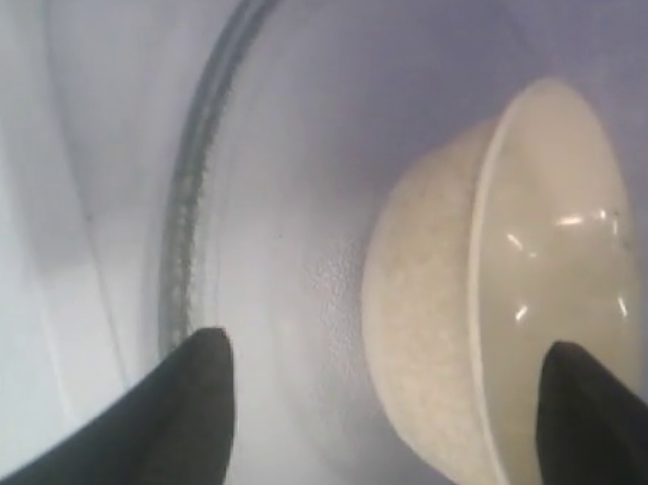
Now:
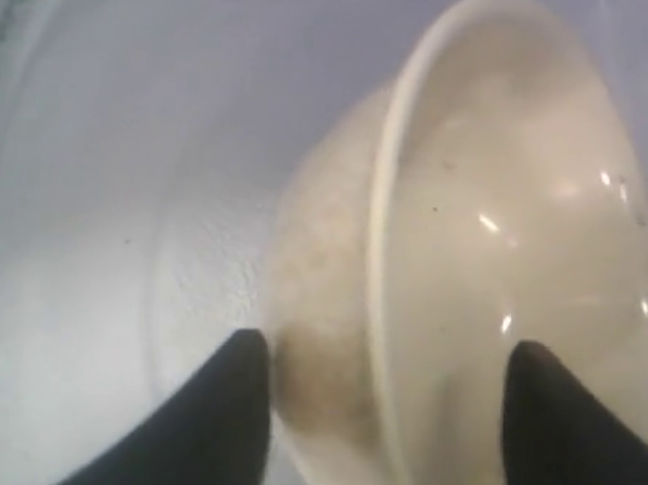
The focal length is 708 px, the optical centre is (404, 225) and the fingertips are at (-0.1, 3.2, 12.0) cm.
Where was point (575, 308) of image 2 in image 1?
[579, 309]
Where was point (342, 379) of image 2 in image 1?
[437, 339]
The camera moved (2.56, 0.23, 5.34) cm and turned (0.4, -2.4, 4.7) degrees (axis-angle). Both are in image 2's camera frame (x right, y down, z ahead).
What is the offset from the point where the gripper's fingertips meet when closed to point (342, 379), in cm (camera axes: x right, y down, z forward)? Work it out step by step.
Match in image 1: (437, 339)
Lens distortion: small
Corrected for the turn = (437, 339) rotated by (-0.4, 2.4, -4.7) degrees = (476, 340)
Shift in x = 476 - 342 = 134 px
Pixels from centre = 476 - 404 = 72 px
Depth = (focal length * move right - pixels from centre * move ahead) / shift = (708 * 2.56 - 72 * 5.34) / 134 = (1812.48 - 384.48) / 134 = 1428 / 134 = 10.7 cm
Right of the camera = (x - centre x) * depth / focal length = (342 - 404) * 10.7 / 708 = -0.9 cm
Down from the camera = (y - centre y) * depth / focal length = (379 - 225) * 10.7 / 708 = 2.3 cm
From the fingertips = (right, down, depth) - fingertips = (-0.9, 2.3, 10.7) - (-0.1, 3.2, 12.0) = (-0.8, -0.9, -1.3) cm
Between the fingers? maybe
